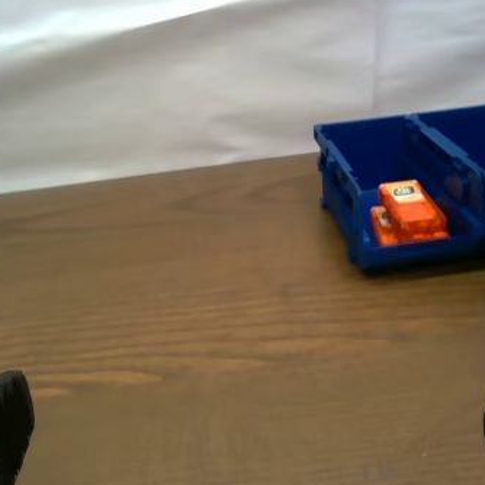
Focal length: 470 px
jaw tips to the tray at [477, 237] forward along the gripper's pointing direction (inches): 10.4
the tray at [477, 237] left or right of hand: right
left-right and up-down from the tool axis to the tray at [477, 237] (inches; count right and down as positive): (6.3, 3.7)
